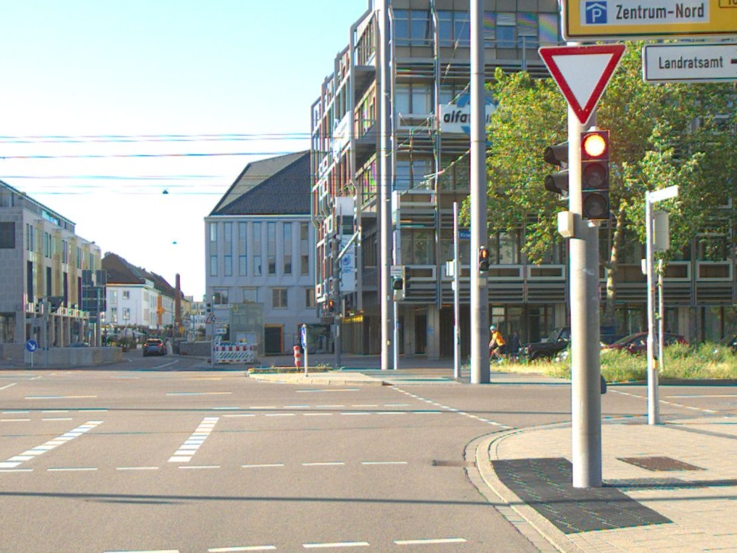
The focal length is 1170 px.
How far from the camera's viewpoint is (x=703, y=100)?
60727 mm

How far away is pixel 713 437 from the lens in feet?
51.3

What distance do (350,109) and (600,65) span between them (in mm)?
56702

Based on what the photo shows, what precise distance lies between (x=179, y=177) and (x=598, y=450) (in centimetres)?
2192

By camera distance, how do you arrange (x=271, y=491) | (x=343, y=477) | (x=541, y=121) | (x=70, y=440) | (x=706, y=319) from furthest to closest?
1. (x=706, y=319)
2. (x=541, y=121)
3. (x=70, y=440)
4. (x=343, y=477)
5. (x=271, y=491)

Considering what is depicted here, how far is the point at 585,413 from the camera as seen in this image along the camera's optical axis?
69.2 feet

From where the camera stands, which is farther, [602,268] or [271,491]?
[602,268]

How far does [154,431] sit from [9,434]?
2107 millimetres

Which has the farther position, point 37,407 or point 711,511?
point 37,407

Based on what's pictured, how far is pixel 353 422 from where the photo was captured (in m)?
18.9

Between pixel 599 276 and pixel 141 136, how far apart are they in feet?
130

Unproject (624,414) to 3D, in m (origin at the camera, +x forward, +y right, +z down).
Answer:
(21.02, 4.59, 2.35)

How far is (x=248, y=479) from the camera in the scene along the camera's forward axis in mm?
11887

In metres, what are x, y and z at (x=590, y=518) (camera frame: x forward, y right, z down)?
(9.36, 1.78, 1.85)

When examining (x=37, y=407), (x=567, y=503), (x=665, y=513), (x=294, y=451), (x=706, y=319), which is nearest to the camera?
(x=665, y=513)

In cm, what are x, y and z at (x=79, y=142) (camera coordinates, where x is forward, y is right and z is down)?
(3375, -833, -367)

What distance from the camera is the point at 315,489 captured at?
36.0 ft

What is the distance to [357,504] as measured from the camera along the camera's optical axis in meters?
10.3

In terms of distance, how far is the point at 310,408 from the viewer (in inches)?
867

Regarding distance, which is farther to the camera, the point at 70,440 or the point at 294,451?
the point at 70,440

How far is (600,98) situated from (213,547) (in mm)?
5756

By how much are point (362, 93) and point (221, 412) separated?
5401cm

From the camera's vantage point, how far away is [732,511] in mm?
9404
